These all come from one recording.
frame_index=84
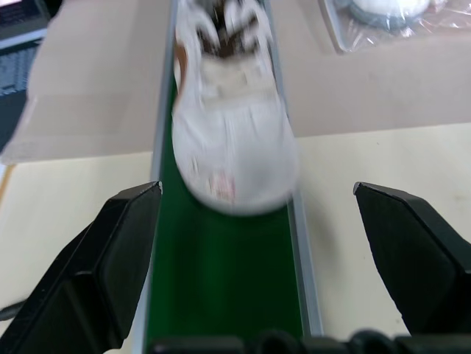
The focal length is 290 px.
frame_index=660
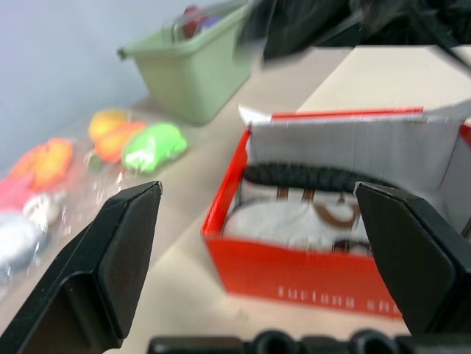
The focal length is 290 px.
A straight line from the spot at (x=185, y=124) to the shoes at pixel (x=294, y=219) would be 354 mm long.
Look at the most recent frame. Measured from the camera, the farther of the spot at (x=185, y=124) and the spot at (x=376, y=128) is the spot at (x=185, y=124).
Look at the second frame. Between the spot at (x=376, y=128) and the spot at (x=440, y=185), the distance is 78 mm.
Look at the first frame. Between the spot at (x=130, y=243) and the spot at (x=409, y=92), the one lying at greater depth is the spot at (x=409, y=92).
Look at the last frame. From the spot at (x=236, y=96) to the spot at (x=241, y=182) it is 355 mm.
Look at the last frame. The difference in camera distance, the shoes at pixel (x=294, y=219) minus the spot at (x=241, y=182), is -37 mm.
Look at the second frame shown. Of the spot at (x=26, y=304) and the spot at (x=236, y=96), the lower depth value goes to the spot at (x=26, y=304).
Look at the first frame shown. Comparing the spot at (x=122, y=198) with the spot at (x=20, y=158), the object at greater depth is the spot at (x=20, y=158).
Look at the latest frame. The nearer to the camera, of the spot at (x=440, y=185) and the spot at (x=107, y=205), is the spot at (x=107, y=205).
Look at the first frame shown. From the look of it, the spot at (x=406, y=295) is 75 mm from the camera.
